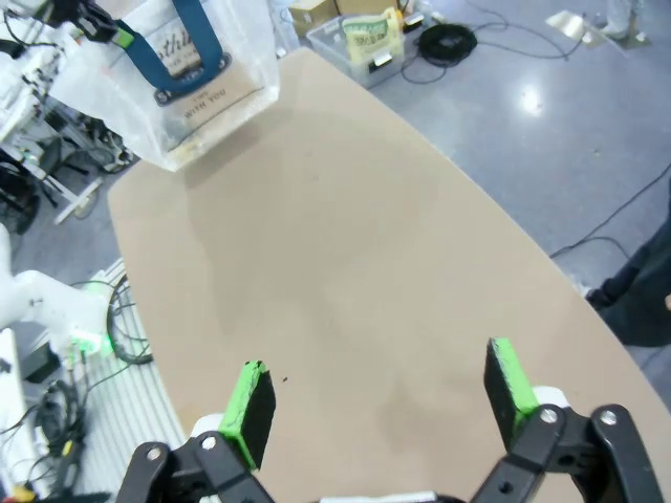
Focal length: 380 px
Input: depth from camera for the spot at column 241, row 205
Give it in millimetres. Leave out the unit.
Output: 726
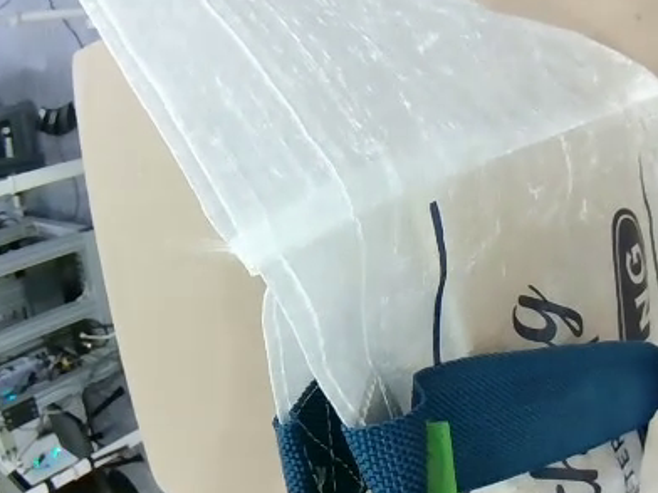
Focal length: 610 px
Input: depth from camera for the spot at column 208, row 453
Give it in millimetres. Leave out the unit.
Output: 713
